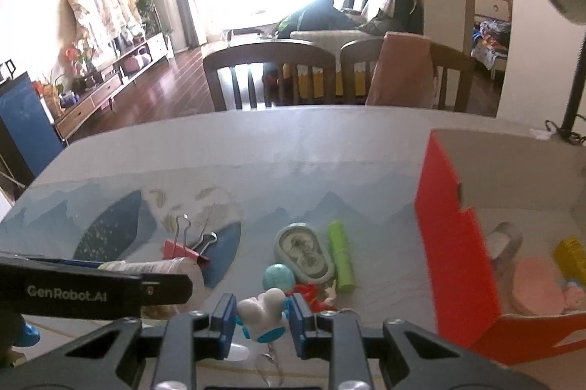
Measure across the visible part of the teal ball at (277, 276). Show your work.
Physical size ≈ 3.2 cm
Edges: (262, 275), (296, 279)
Apparent size = √((296 - 262)² + (279 - 275)²) = 34 px
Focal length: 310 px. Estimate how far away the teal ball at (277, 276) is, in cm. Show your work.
Distance from the camera = focal length × physical size / apparent size = 310 × 3.2 / 34 = 29.2 cm
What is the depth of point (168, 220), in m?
0.392
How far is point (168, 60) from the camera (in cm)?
388.4
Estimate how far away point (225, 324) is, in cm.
10.3
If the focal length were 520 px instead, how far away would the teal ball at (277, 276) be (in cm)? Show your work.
Distance from the camera = focal length × physical size / apparent size = 520 × 3.2 / 34 = 48.9 cm
